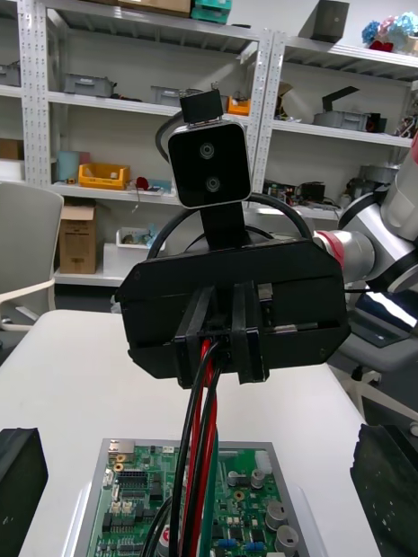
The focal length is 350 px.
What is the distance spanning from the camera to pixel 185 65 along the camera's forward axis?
2602 millimetres

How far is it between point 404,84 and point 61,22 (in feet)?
8.433

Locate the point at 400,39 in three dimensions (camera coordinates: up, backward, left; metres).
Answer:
(1.578, -2.308, -1.263)

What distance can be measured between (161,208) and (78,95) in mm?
1003

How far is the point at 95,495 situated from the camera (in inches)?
12.86

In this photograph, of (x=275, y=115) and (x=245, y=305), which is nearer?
(x=245, y=305)

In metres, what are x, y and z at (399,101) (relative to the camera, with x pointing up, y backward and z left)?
(1.417, -2.801, -1.526)

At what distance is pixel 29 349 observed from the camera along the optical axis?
0.781 m

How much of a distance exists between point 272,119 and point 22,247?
189.0 centimetres

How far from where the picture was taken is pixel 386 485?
0.089 meters

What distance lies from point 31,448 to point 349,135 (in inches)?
113.13

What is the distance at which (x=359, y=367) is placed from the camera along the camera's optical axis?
68.47 inches

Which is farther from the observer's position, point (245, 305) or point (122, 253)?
point (122, 253)

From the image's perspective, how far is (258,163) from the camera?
255.1 cm

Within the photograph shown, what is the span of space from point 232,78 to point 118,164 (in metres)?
1.095

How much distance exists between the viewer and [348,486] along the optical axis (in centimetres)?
54.1

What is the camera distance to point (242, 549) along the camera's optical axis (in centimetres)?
29.1

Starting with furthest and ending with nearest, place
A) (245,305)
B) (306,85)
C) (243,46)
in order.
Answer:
(306,85), (243,46), (245,305)

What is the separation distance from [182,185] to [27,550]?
46.8 centimetres

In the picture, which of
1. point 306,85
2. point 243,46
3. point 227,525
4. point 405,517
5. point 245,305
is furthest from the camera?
point 306,85

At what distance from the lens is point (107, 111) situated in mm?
2631

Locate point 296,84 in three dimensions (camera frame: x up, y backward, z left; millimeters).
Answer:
(1496, -2703, -672)

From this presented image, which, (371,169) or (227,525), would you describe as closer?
(227,525)
